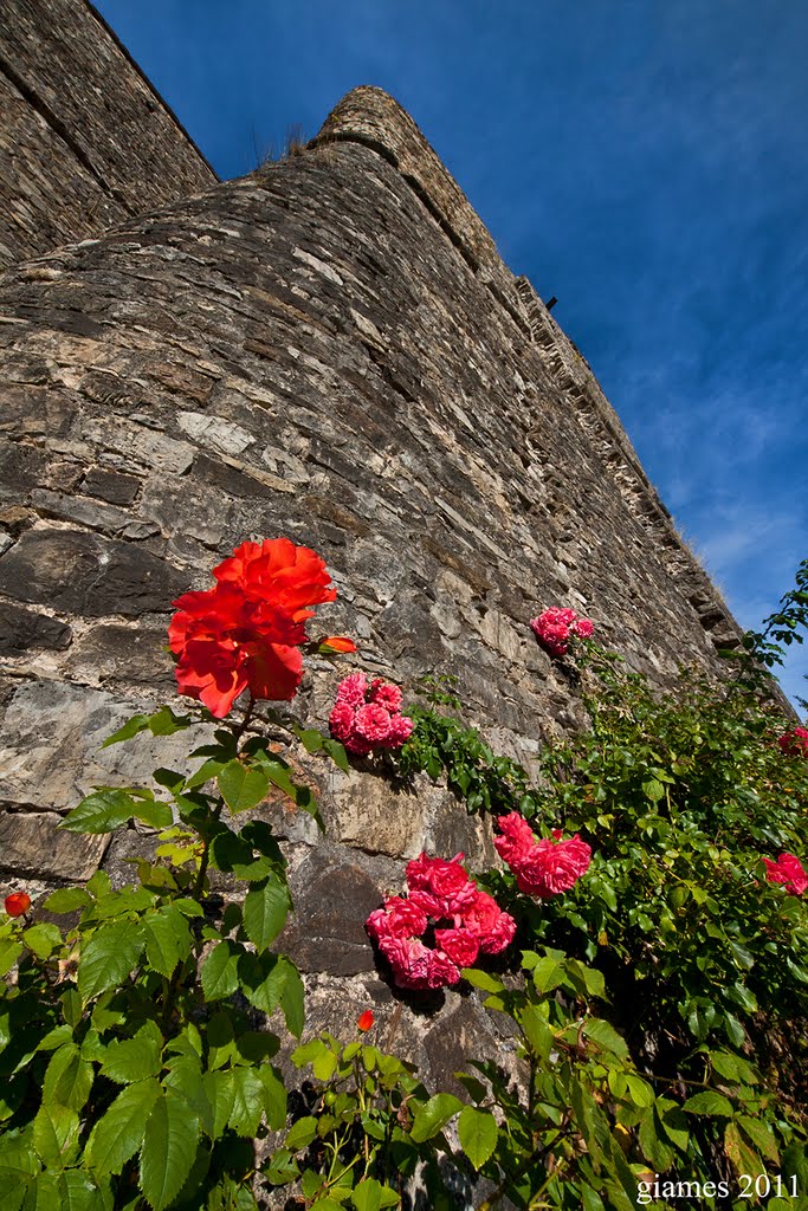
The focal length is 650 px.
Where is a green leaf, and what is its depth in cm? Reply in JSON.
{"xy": [108, 958], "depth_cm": 42.0}
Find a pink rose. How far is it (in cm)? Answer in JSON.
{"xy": [553, 866], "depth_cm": 78.4}
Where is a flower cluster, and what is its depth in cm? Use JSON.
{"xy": [249, 625], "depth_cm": 47.5}
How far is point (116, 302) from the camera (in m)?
1.038
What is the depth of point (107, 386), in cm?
92.4
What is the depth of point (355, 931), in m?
0.717
